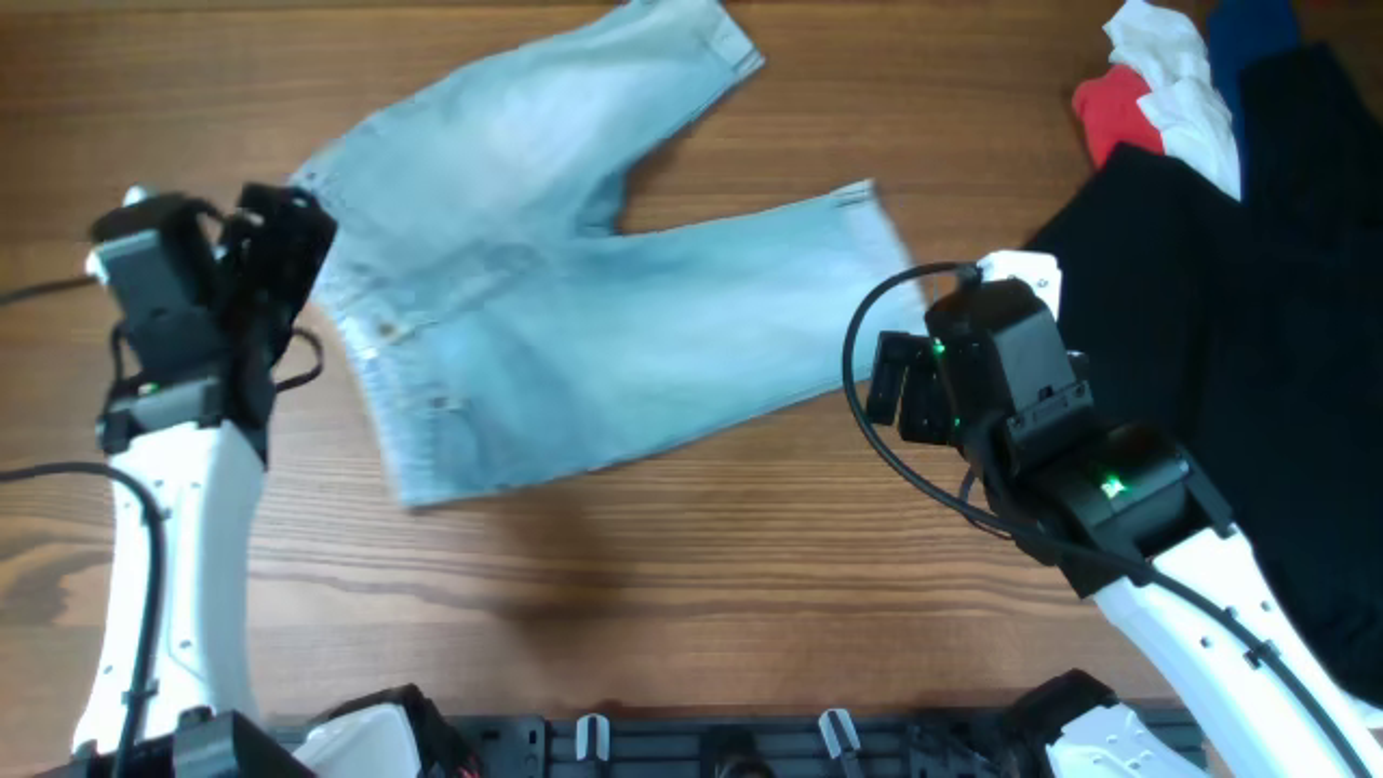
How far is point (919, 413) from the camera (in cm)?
64.8
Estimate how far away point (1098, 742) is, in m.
0.649
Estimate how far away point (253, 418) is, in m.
0.561
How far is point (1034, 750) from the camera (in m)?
0.690
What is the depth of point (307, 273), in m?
0.691
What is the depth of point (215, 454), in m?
0.510
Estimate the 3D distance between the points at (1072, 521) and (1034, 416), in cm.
6.4
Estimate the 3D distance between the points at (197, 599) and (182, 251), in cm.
22.7
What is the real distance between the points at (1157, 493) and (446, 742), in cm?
52.0
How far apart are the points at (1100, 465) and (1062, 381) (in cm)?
5.5
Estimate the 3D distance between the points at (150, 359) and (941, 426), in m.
0.489
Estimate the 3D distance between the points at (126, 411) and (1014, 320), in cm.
47.3
